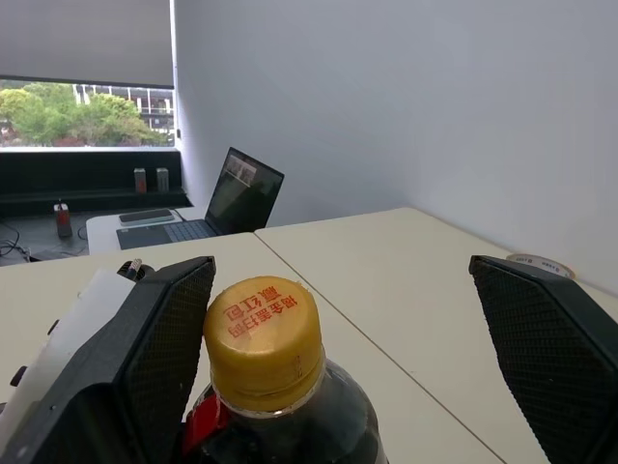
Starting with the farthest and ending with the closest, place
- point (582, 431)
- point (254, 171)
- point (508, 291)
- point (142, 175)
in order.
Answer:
point (142, 175) → point (254, 171) → point (508, 291) → point (582, 431)

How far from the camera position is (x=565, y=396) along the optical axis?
0.220 ft

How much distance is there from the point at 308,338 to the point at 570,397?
0.049 m

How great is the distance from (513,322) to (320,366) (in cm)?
4.4

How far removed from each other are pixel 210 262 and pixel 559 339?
0.239 feet

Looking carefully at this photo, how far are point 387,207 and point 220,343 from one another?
2.567 feet

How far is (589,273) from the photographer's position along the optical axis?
0.541 metres

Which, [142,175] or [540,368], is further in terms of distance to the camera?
[142,175]

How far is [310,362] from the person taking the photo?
0.270 feet

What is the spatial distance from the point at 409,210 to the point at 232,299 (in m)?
0.728

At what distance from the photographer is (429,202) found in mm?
756

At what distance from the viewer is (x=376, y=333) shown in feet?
1.332

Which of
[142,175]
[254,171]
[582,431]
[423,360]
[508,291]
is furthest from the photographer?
[142,175]

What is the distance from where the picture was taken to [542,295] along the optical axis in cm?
7.3

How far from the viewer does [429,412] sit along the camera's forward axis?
0.316 meters

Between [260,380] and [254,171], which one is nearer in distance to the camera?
[260,380]

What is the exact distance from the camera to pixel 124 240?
854mm

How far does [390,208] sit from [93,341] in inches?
31.48

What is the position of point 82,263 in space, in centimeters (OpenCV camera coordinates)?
(-29.3, 4.5, 49.3)

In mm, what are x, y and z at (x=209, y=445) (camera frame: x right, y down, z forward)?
(-24, 53, 91)

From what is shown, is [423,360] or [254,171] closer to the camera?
[423,360]

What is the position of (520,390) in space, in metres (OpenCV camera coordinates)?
(0.046, 0.034, 0.079)

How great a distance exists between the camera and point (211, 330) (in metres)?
0.084
